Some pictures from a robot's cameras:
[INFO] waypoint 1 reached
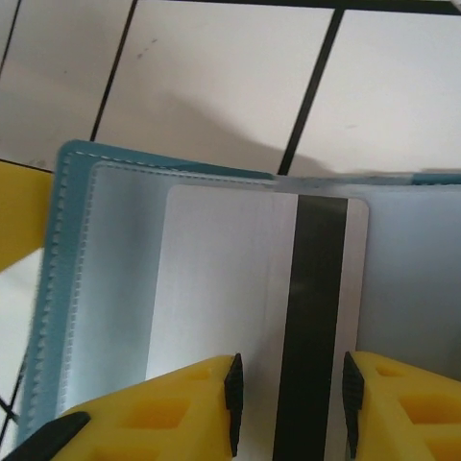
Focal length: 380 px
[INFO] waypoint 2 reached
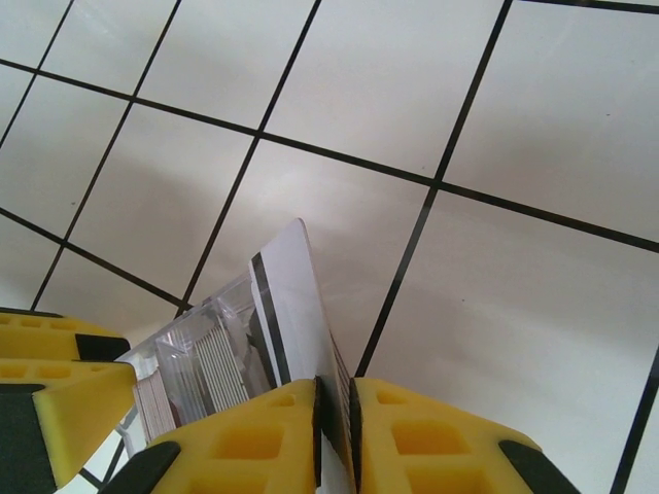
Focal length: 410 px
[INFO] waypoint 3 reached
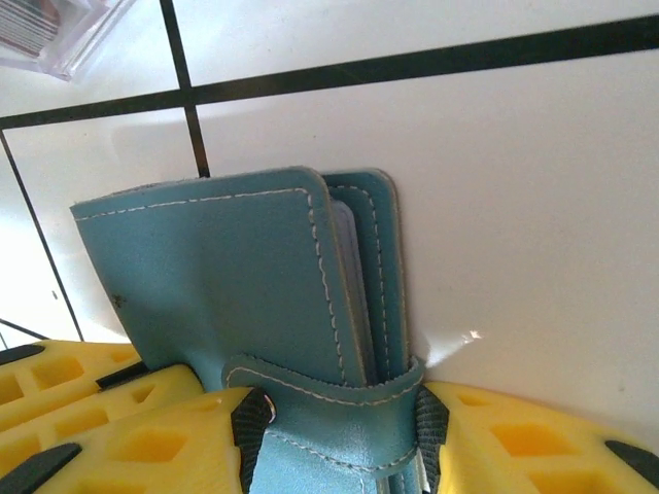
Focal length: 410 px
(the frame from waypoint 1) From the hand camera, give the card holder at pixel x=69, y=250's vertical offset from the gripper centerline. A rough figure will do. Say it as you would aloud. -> up by one inch
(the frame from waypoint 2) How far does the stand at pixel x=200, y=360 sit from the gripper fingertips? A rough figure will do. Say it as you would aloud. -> three inches
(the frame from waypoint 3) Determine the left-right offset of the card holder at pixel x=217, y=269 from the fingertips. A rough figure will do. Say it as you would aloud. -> left by one inch
